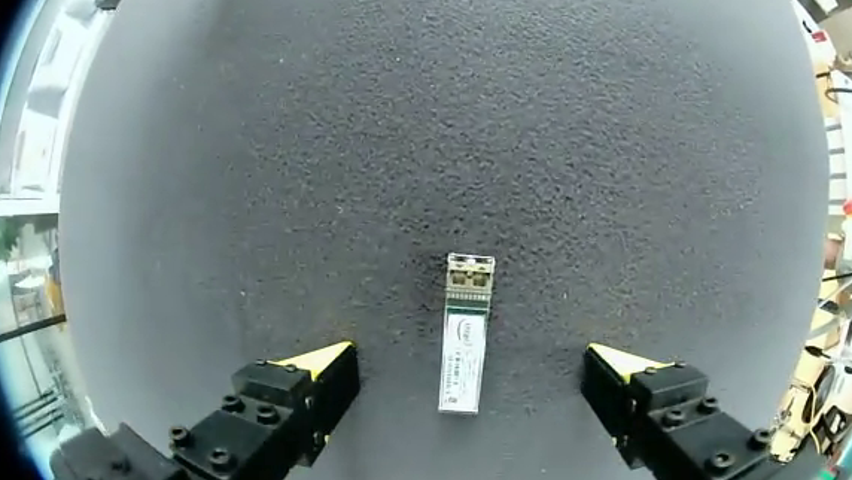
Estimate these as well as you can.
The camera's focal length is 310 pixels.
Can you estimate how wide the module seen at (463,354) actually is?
0.013 m
